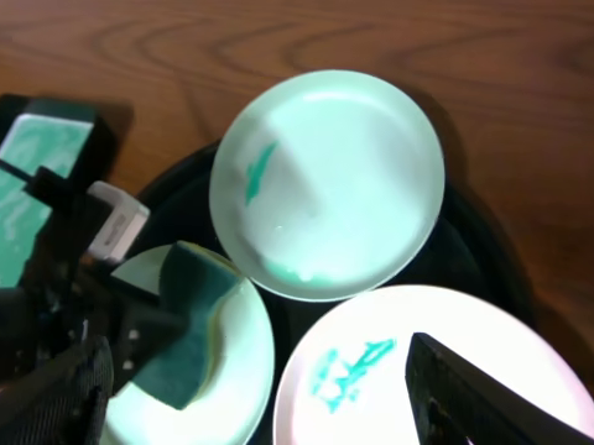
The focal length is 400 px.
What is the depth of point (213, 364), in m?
0.32
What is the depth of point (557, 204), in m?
0.28
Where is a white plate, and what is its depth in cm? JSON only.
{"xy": [397, 310], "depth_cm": 27.3}
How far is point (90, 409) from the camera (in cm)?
8.4
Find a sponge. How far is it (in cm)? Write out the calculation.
Pixel: (199, 279)
Edges: (160, 399), (208, 252)
Span in the image = √((208 - 160)² + (399 - 252)²) = 155 px
Actual span ≈ 11.6 cm
Distance from the camera = focal length × actual span / span in the image = 400 × 11.6 / 155 = 29.9 cm
